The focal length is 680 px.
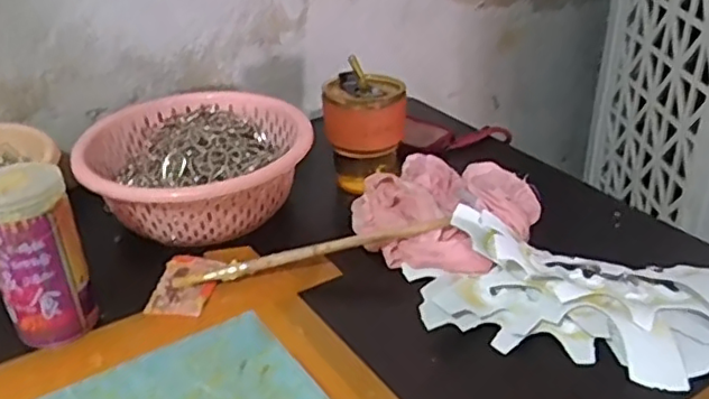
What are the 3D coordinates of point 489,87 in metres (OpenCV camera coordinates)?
(0.201, -0.166, 1.009)

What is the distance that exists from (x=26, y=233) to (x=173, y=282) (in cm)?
14.0

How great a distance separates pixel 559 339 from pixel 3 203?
41.9 centimetres

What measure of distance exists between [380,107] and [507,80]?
0.420 m

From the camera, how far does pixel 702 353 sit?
0.494 metres

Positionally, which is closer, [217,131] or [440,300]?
[440,300]

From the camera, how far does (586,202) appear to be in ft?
2.270

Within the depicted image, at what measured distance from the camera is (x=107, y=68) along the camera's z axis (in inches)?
28.24

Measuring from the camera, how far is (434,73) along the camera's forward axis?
0.928 m

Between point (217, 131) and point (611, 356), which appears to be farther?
point (217, 131)

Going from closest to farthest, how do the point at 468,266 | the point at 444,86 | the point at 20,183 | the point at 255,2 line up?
the point at 20,183
the point at 468,266
the point at 255,2
the point at 444,86

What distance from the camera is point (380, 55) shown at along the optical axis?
86.6cm

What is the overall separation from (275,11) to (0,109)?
12.18 inches

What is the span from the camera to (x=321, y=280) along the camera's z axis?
23.50 inches

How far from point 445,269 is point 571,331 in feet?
0.391

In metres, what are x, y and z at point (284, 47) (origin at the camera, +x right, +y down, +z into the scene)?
(-0.084, -0.182, 0.809)

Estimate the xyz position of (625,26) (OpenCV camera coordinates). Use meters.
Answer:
(0.364, -0.233, 0.910)

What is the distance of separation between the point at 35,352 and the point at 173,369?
4.59 inches

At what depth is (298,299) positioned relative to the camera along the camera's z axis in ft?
1.880

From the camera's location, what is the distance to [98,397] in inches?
19.18

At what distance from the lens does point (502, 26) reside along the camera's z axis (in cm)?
97.4

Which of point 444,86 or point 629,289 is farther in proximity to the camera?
point 444,86

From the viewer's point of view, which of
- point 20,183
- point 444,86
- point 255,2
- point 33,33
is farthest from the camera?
point 444,86
